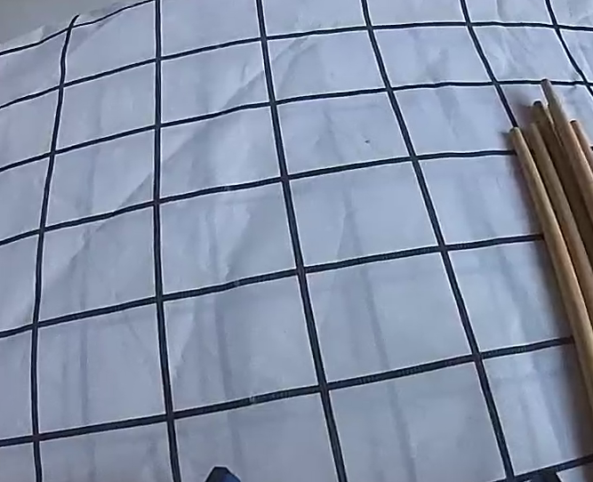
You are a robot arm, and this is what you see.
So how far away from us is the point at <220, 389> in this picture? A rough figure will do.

16 centimeters

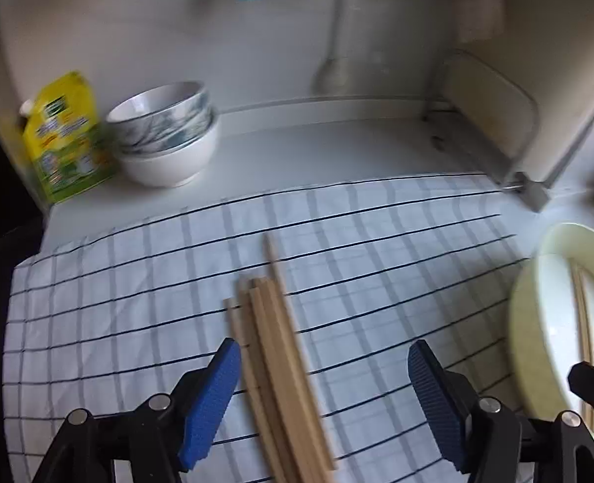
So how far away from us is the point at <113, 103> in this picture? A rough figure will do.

34 centimeters

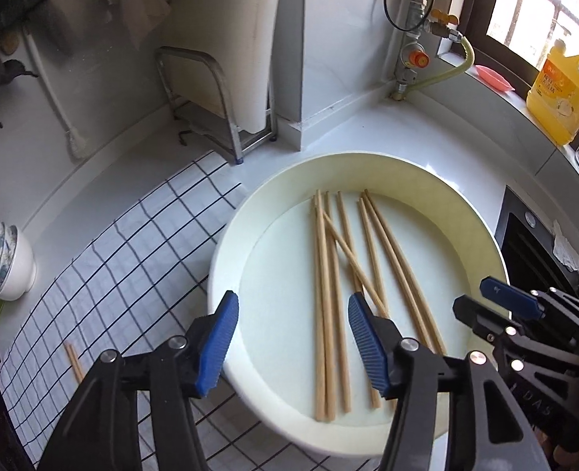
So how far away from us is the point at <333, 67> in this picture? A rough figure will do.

30 centimeters

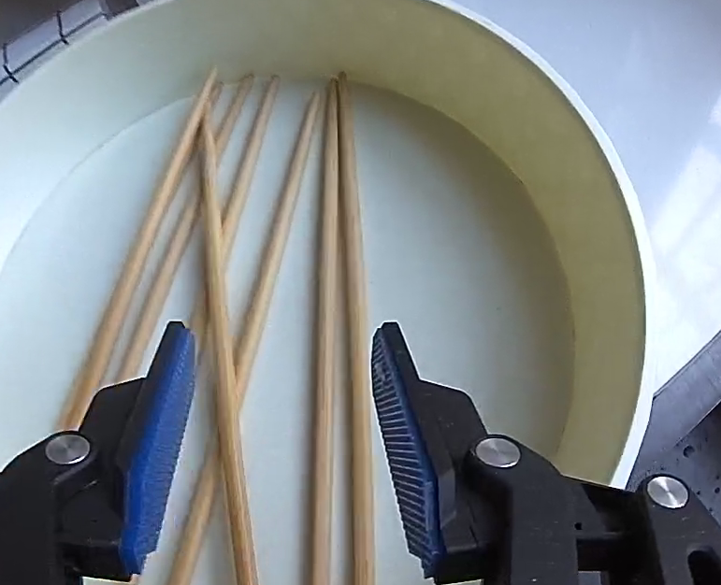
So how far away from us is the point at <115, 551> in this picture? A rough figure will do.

6 centimeters

